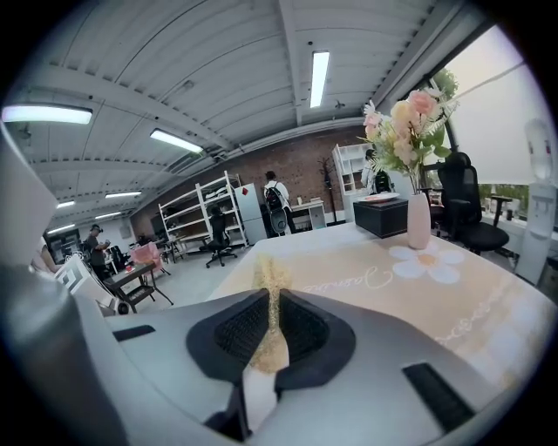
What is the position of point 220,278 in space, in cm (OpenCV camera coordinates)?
(-86.9, 83.9, 188.7)

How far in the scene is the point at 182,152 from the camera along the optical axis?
2.42m

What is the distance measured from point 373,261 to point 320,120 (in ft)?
12.14

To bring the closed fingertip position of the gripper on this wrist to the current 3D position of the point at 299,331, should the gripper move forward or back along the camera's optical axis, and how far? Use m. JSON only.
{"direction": "back", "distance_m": 0.034}

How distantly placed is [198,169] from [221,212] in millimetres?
1962

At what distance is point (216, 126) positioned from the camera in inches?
88.49

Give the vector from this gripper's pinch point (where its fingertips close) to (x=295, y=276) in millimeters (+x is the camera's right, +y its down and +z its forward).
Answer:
(50, 63, 174)

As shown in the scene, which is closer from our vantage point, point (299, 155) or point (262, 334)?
point (262, 334)

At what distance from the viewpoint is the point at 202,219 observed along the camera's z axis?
10.788 ft

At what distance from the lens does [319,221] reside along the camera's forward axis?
9.699ft

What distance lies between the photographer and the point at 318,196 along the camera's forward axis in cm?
304.5

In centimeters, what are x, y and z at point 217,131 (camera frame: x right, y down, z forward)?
(-128.2, -207.4, 239.7)

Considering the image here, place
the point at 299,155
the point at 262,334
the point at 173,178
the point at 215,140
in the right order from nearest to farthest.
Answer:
the point at 262,334, the point at 215,140, the point at 299,155, the point at 173,178

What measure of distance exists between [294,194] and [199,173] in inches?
114.30

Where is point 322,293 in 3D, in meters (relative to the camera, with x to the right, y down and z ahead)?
(0.081, 0.120, 0.208)

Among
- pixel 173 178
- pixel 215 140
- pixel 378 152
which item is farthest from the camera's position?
pixel 173 178

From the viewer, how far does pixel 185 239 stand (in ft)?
11.21

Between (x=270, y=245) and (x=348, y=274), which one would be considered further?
(x=270, y=245)

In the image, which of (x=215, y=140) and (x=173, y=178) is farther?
(x=173, y=178)

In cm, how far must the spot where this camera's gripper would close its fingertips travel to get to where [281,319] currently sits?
3.0

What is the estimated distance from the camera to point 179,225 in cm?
359.8

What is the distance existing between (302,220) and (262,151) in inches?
80.34

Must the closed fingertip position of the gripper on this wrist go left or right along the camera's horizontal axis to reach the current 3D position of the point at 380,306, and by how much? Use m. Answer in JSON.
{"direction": "right", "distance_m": 0.156}

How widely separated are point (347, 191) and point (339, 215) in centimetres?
61.7

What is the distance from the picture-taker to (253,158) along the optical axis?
10.444ft

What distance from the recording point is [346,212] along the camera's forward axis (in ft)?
9.60

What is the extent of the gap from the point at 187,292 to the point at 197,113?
9.747ft
